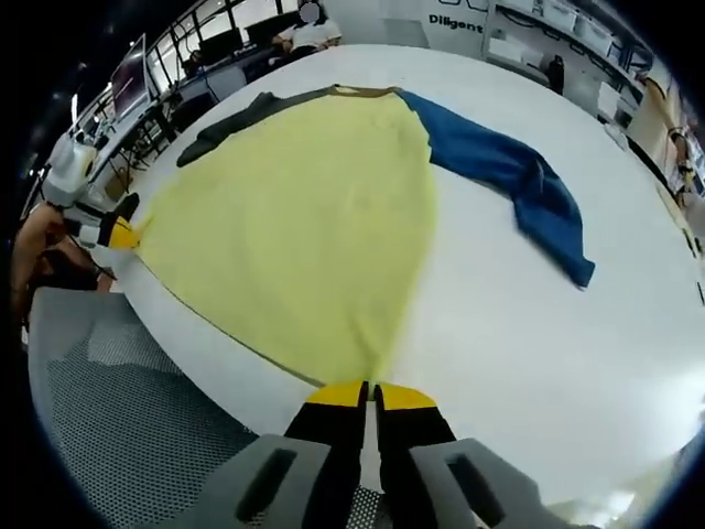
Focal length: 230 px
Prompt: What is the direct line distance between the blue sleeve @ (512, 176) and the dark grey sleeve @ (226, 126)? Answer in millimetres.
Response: It comes to 449 mm.

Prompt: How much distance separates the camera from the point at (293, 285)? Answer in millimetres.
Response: The point at (293, 285) sits about 165 mm away.

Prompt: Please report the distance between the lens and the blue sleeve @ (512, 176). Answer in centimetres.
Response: Looks like 19.7 cm.

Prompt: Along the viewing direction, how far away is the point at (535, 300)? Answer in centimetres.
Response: The point at (535, 300) sits about 15.1 cm away.

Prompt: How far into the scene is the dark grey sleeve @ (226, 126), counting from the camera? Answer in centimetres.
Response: 29.6 cm, roughly.

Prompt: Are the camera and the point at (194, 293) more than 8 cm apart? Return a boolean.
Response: True

